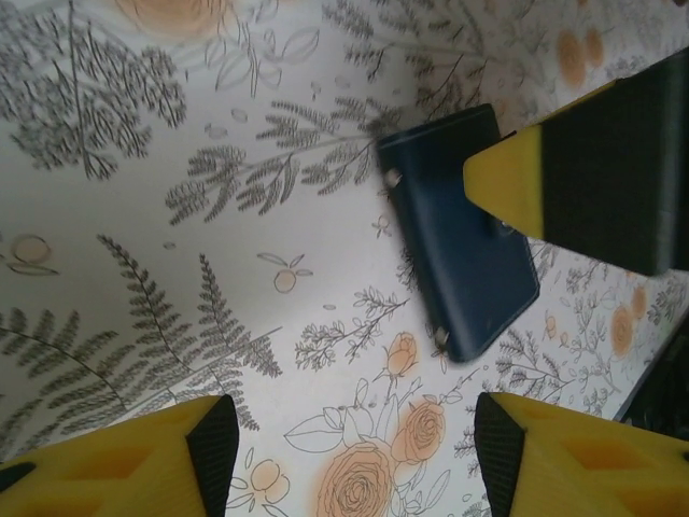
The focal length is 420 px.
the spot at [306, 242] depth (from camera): 6.1in
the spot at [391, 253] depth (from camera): 7.1in
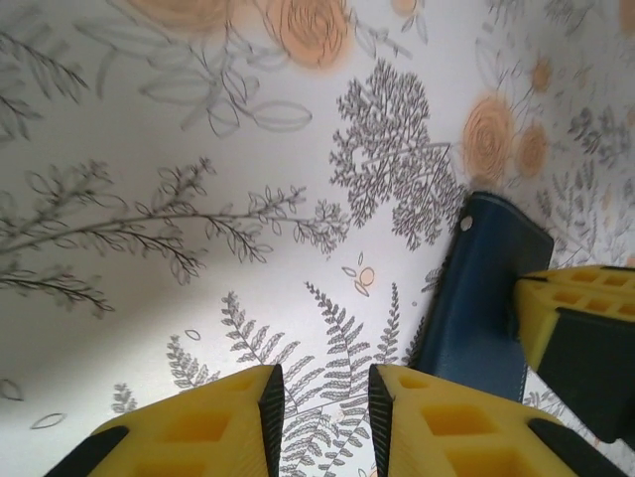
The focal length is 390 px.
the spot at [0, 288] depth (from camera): 3.4in
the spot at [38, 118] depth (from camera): 3.3in
